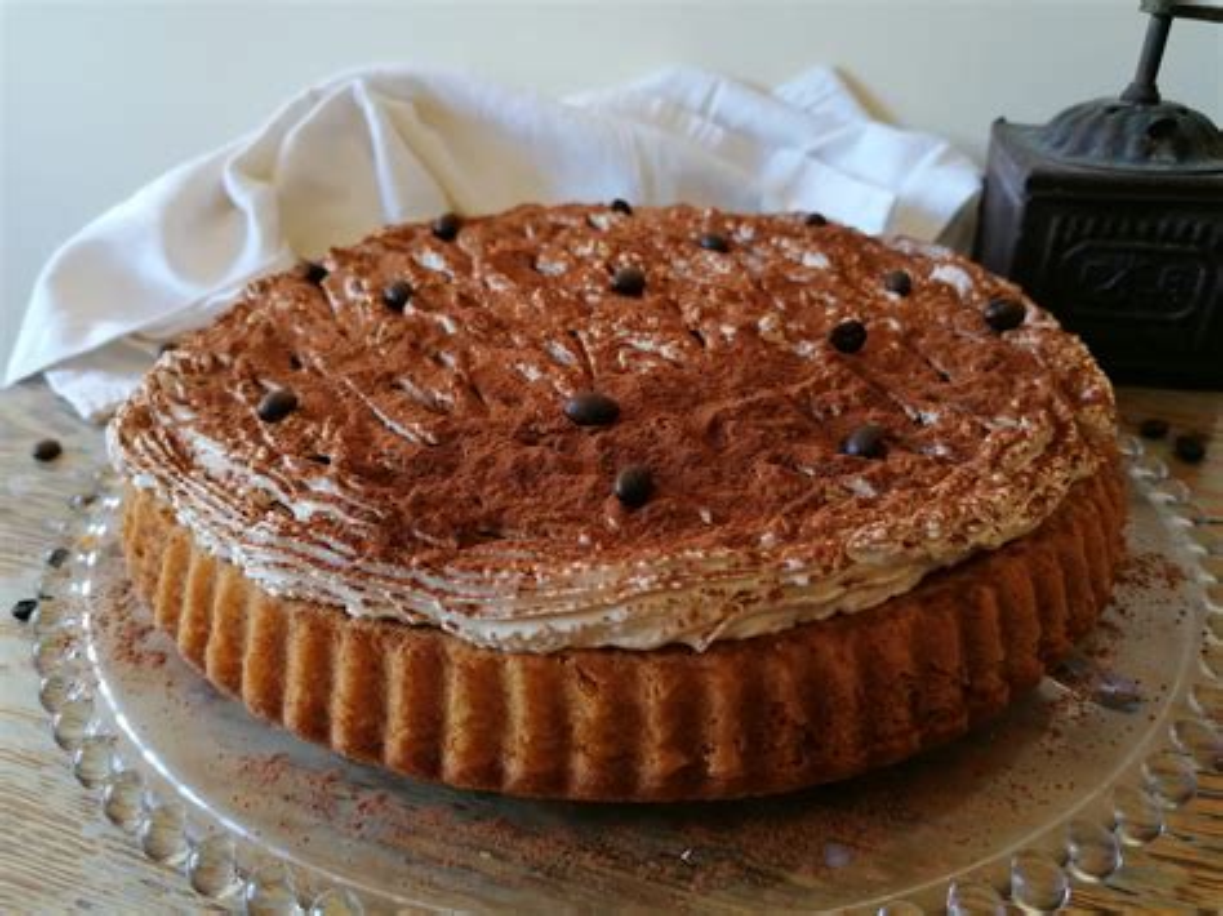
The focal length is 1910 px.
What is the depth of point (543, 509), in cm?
52.3
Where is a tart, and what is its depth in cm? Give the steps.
Position in the image: (628, 504)
Opposite edges: (125, 512), (1123, 496)
Span in the image = √((1123 − 125)² + (512 − 496)²) = 998 px
Actual span ≈ 28.0 cm
Depth = focal length × actual span / span in the image = 1910 × 28.0 / 998 = 53.6 cm
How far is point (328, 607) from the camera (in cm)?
51.9
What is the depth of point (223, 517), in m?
0.531
